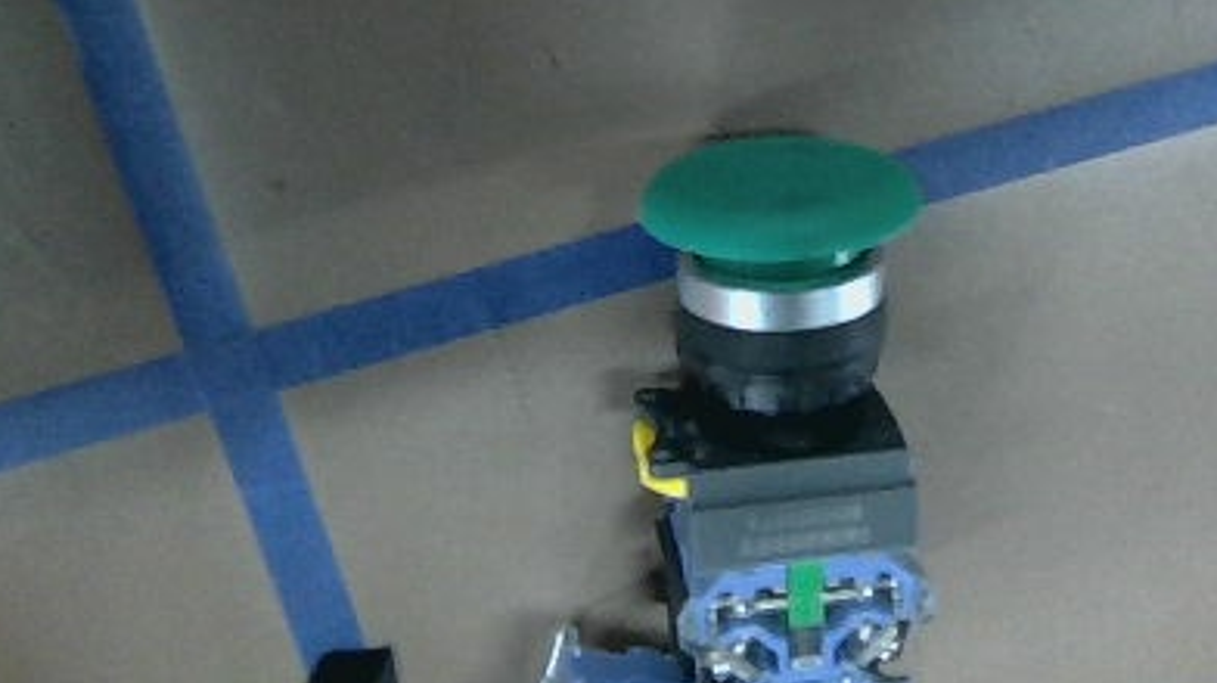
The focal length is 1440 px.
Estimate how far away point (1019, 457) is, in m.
0.236
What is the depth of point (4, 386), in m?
0.204
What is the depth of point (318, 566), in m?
0.218
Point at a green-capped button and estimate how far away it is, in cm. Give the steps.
Pixel: (796, 206)
Opposite edges: (644, 206), (920, 206)
Size in the image = 920 - 644 = 276 px
Real size ≈ 3.7 cm
Distance = focal length · real size / size in the image = 1440 · 3.7 / 276 = 19.3 cm
